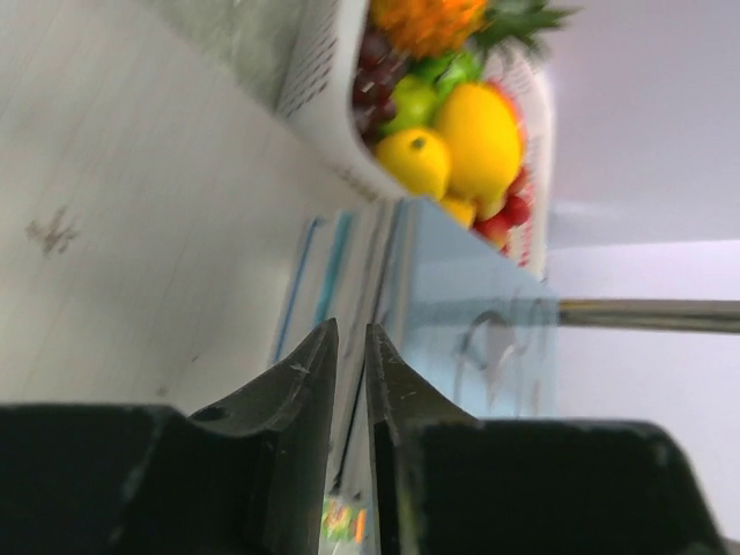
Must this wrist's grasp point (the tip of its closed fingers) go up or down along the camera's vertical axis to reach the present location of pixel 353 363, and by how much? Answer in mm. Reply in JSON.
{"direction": "down", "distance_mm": 23}

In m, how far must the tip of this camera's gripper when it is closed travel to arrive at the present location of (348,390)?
0.07

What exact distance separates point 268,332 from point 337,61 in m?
0.15

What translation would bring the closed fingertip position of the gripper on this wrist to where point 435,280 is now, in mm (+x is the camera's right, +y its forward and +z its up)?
(37, 59, 18)

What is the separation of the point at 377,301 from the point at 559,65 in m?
0.40

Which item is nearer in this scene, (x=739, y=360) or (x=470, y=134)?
(x=470, y=134)

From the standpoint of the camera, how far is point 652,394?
0.69 meters

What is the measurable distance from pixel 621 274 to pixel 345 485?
0.73 m

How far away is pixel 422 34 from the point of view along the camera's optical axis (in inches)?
13.14

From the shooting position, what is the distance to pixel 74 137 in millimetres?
176

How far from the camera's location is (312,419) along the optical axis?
0.10 m

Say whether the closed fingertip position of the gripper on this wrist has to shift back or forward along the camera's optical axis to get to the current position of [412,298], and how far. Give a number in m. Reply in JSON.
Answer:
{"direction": "forward", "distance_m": 0.045}

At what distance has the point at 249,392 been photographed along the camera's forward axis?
8.9 cm

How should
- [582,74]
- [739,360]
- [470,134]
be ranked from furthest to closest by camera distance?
1. [739,360]
2. [582,74]
3. [470,134]

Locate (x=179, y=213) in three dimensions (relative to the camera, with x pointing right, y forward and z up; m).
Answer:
(-0.088, 0.210, 0.031)

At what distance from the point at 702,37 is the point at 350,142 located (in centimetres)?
37.1

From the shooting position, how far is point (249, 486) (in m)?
0.05

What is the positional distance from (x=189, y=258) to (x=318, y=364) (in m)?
0.13

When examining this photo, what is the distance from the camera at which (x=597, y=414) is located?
72.8cm

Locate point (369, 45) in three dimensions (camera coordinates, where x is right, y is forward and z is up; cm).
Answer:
(0.1, 31.2, 16.3)

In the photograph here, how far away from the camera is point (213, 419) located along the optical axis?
0.07 m

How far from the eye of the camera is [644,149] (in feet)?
1.84

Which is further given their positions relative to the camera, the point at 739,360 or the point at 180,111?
the point at 739,360

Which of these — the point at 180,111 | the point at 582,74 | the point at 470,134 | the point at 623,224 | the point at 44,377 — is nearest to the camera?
the point at 44,377

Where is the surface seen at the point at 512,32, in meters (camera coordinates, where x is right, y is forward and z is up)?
(0.120, 0.373, 0.206)

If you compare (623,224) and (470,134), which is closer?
(470,134)

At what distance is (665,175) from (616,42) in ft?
0.82
